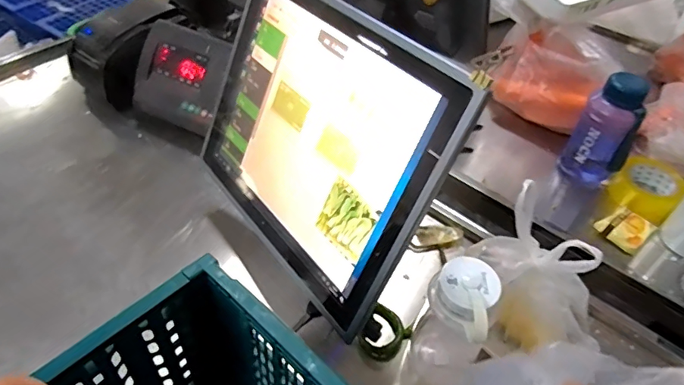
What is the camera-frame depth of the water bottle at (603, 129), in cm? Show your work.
Opposite edges: (634, 73), (578, 184)
True size across the view ≈ 22.0 cm
Size in pixels = √((634 - 578)² + (184 - 73)²) = 124 px
Focal length ≈ 480 px
Depth = focal length · true size / size in pixels = 480 · 22.0 / 124 = 85.2 cm
